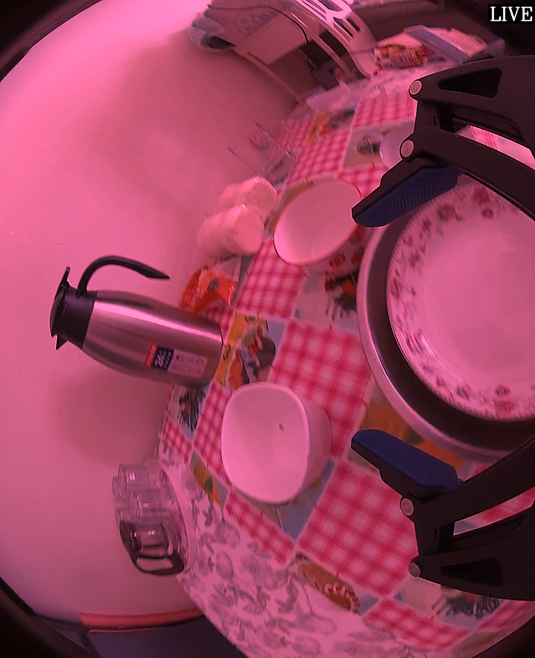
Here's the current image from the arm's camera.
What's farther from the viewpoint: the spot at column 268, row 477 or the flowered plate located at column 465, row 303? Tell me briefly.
The spot at column 268, row 477 sits farther back.
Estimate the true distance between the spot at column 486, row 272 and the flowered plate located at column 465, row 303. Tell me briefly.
I'd say 34 millimeters.
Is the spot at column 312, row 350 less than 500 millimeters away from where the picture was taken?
yes
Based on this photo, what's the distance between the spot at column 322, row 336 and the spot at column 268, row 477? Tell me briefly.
Approximately 164 millimeters.
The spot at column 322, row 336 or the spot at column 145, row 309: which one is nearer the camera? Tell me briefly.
It's the spot at column 322, row 336.
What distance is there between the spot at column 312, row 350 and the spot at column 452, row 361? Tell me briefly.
Just about 157 millimeters.
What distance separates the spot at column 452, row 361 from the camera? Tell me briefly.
150 millimeters from the camera.
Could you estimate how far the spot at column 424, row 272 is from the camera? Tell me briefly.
182 millimeters.
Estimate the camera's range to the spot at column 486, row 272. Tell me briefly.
It's about 149 millimeters away.
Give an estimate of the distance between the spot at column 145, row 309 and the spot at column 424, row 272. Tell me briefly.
349 millimeters
